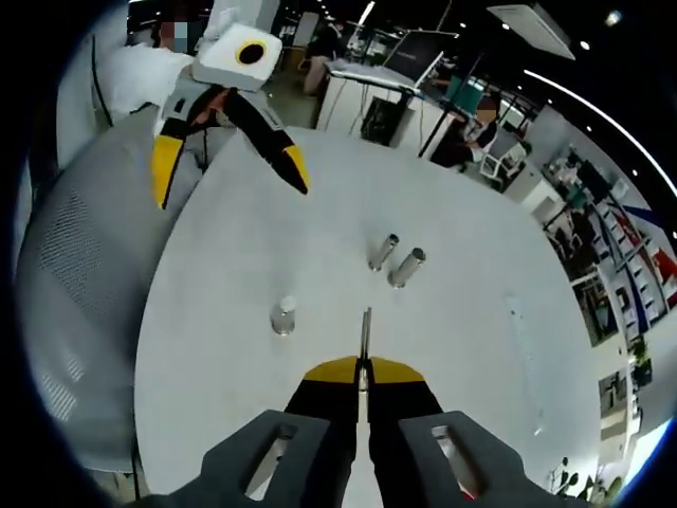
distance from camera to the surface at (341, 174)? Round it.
The camera is 42 cm from the surface at (341, 174).
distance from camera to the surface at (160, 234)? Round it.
The camera is 23 cm from the surface at (160, 234).
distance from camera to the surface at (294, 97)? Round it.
The camera is 264 cm from the surface at (294, 97).
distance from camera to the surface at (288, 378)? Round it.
The camera is 19 cm from the surface at (288, 378).
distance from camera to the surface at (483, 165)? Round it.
The camera is 198 cm from the surface at (483, 165).
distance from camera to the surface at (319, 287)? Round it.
The camera is 26 cm from the surface at (319, 287).
